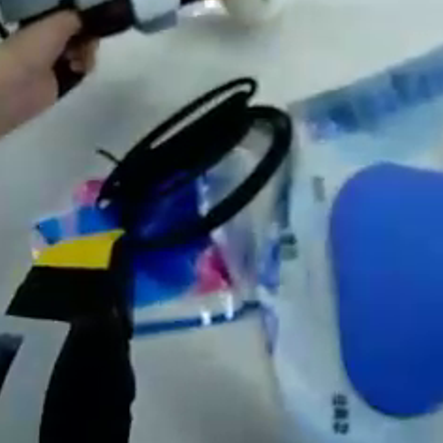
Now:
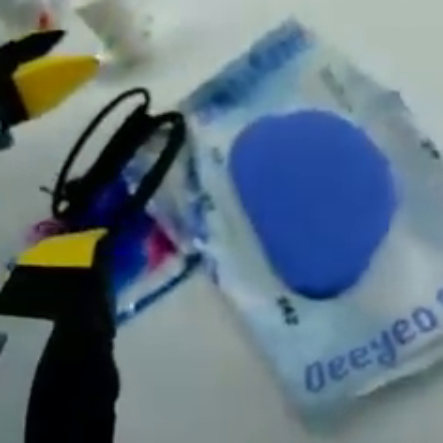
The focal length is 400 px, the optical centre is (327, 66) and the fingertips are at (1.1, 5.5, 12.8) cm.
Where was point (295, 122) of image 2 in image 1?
[427, 184]
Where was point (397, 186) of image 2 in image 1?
out of view
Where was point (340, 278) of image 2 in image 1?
[412, 401]
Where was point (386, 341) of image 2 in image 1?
out of view
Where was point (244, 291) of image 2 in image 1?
[297, 372]
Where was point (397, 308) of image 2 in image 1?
out of view
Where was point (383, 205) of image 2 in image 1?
out of view
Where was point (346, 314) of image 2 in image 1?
[402, 442]
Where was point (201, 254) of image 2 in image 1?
[262, 305]
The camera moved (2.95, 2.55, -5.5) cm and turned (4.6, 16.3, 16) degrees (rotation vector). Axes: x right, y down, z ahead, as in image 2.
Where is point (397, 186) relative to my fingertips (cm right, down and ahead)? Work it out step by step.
Same point in image 1: out of view, so can't triangulate
Depth by eye ~ 17.5 cm
Right of the camera ~ 3.2 cm
Down from the camera ~ 5.5 cm
Offset = (right, down, depth) - fingertips = (3.2, 5.5, 17.5) - (1.1, 5.5, 12.8) = (2.1, 0.0, 4.7) cm
Between the fingers? no
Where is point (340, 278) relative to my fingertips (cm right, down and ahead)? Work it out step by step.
Same point in image 1: (412, 401)
Lens distortion: too large to triangulate
Depth by eye ~ 15.3 cm
Right of the camera ~ 0.5 cm
Down from the camera ~ 9.0 cm
Offset = (right, down, depth) - fingertips = (0.5, 9.0, 15.3) - (1.1, 5.5, 12.8) = (-0.6, 3.5, 2.5) cm
Between the fingers? no
